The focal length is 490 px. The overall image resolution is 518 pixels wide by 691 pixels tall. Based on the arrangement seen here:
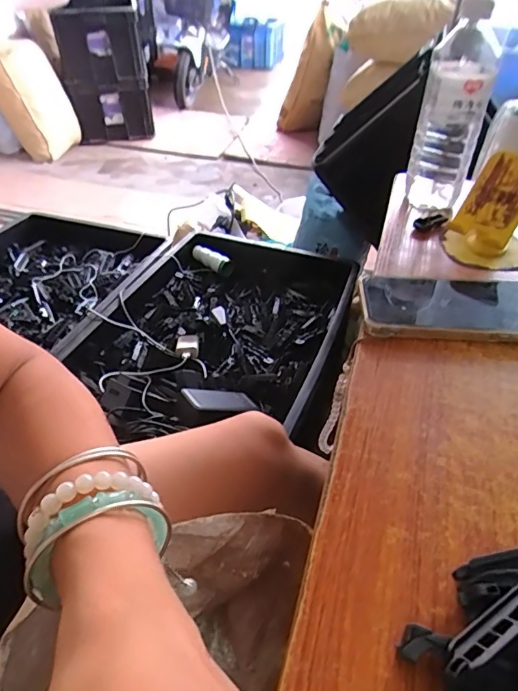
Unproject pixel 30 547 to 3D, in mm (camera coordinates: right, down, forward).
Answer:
(-92, 81, 196)

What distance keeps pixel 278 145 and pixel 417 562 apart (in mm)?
2636

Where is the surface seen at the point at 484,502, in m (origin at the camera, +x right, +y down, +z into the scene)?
(0.134, 0.093, 0.288)

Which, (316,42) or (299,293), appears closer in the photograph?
(299,293)

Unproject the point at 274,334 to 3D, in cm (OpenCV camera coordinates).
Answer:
(3.0, -2.1, 95.6)

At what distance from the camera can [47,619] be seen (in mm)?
298

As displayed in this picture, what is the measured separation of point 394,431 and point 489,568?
0.106m

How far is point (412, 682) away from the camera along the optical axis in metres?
0.215

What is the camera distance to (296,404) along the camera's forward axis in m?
0.744

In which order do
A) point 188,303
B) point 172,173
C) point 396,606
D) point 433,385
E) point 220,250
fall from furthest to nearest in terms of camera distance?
point 172,173 > point 220,250 > point 188,303 > point 433,385 > point 396,606

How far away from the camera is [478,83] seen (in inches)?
20.68

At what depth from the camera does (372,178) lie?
891 millimetres

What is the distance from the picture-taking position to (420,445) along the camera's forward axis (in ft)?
1.055

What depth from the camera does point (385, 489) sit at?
0.294 metres

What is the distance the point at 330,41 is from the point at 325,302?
2.029 metres

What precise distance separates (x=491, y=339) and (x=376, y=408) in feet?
0.445

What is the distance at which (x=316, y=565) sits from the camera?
10.06 inches

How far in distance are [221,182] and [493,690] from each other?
2.303 meters

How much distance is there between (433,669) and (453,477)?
0.114 meters

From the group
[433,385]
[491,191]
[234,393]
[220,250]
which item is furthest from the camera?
[220,250]

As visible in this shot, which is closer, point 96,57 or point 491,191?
point 491,191

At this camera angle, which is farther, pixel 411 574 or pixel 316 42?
pixel 316 42

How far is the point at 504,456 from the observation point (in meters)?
0.316
